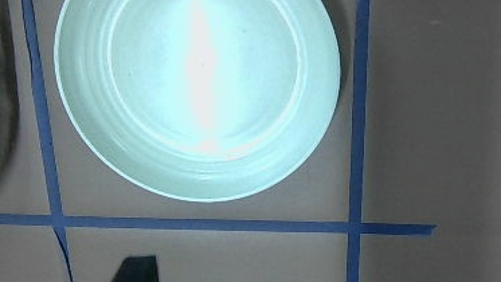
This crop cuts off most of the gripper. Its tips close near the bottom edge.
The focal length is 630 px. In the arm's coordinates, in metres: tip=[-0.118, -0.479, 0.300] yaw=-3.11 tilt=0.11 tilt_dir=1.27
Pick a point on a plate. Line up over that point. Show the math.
Plate: at (199, 65)
Spot straight below the gripper: (340, 42)
Gap right in the picture ≈ -0.100 m
Gap up in the picture ≈ -0.014 m
Picture right, in the arm's axes = (cos(yaw), sin(yaw)) = (cos(-3.11), sin(-3.11)) = (-1.000, -0.032)
Picture up, in the arm's axes = (-sin(yaw), cos(yaw)) = (0.032, -1.000)
Move = gap right * picture right + gap up * picture up = -0.100 * (-1.000, -0.032) + (-0.014) * (0.032, -1.000) = (0.100, 0.017) m
New position = tip + move = (-0.118, -0.479) + (0.100, 0.017) = (-0.018, -0.462) m
Distance to move = sqrt(0.100^2 + 0.017^2) = 0.101 m
Lined up to begin with (within 0.02 m)? 0.101 >= 0.02, so no
